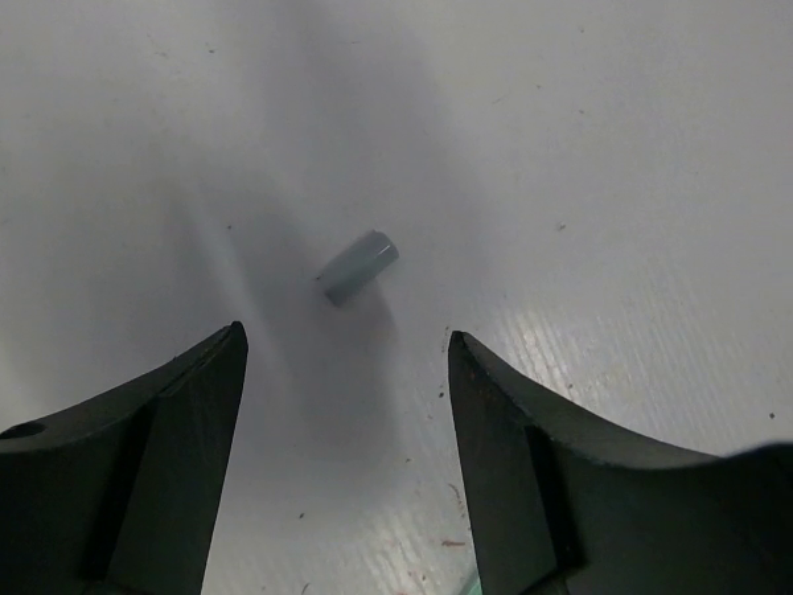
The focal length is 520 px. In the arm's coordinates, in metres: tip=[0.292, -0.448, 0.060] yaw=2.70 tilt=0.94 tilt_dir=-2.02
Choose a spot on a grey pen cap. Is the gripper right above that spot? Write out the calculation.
Grey pen cap: pixel (357, 267)
Where the gripper would land: (351, 335)
Error right in the image ~ 0.002 m
Error up in the image ~ 0.025 m
Image right, in the arm's axes = (cos(yaw), sin(yaw)) = (cos(2.70), sin(2.70)) = (-0.904, 0.427)
Image up, in the arm's axes = (-sin(yaw), cos(yaw)) = (-0.427, -0.904)
Move = error right * image right + error up * image up = 0.002 * (-0.904, 0.427) + 0.025 * (-0.427, -0.904) = (-0.012, -0.022) m
Target = tip + move = (0.292, -0.448) + (-0.012, -0.022) = (0.280, -0.470) m
Length of the move = sqrt((-0.012)**2 + (-0.022)**2) = 0.025 m
Lined up (within 0.02 m)? 0.025 >= 0.02, so no
